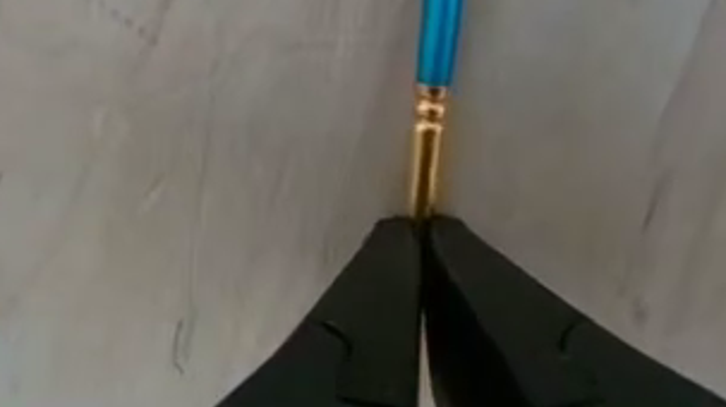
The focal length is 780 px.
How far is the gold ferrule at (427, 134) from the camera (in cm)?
10.0
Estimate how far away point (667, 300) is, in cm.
9.9
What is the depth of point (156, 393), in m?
0.11
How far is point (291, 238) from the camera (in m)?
0.10
